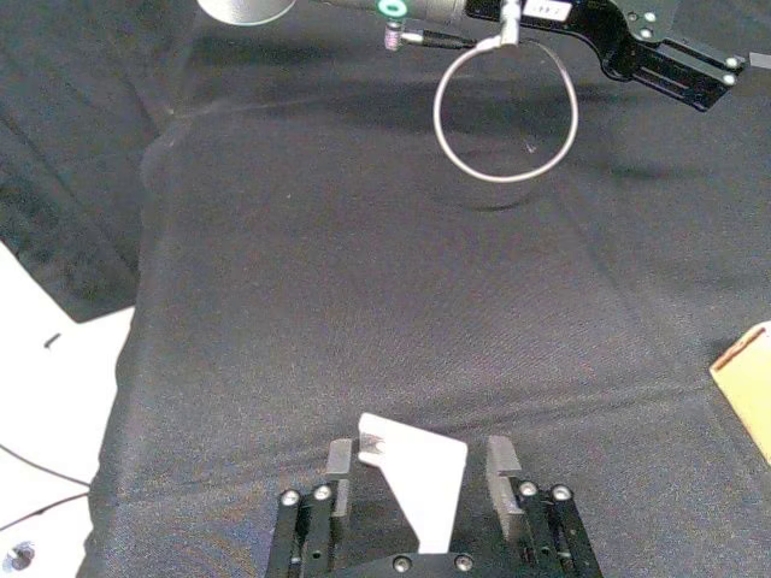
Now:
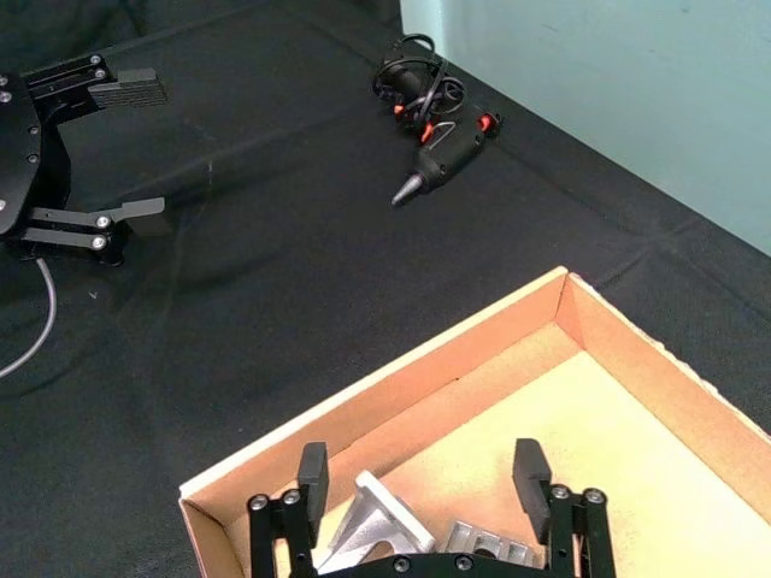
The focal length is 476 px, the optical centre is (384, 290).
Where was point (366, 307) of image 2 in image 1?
out of view
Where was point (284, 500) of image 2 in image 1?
on the gripper
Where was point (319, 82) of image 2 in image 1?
[709, 30]
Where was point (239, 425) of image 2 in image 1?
[708, 302]
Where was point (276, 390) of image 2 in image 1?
[739, 286]
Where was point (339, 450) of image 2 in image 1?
out of view
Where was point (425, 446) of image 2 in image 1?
out of view
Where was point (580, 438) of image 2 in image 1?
out of view
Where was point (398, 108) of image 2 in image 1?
out of view
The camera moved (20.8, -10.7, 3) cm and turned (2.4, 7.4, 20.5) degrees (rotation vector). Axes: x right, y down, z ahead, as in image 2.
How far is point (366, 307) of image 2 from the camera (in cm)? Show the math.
Match in image 1: out of view, so can't triangulate
Estimated depth ≈ 28.3 cm
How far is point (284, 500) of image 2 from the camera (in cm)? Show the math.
Match in image 1: it moves with the camera, so can't triangulate
Estimated depth ≈ 13.4 cm
